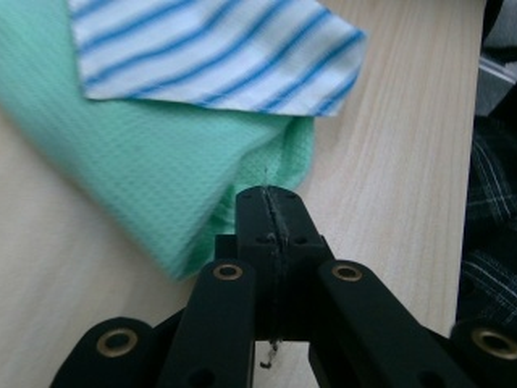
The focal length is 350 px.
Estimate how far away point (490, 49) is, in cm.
111.9
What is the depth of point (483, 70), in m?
1.11
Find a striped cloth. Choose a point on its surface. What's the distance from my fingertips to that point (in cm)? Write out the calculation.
Where the fingertips would meet: pixel (264, 217), depth ~ 11.4 cm
Striped cloth: pixel (215, 49), depth ~ 15.8 cm
Ahead = object depth - fingertip depth = 15.8 - 11.4 = 4.4 cm
Right of the fingertips ~ -1.8 cm
Down from the fingertips ~ -7.3 cm
Total distance = sqrt(ahead**2 + right**2 + down**2) = sqrt(4.4**2 + (-1.8)**2 + (-7.3)**2) = 8.7 cm
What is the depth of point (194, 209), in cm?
10.5
